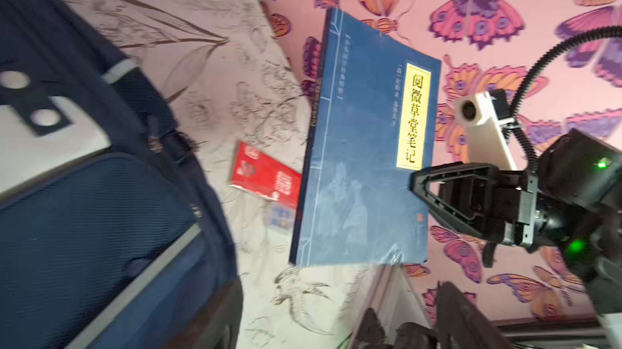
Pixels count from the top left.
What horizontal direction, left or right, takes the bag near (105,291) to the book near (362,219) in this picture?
right
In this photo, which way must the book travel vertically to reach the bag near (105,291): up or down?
down
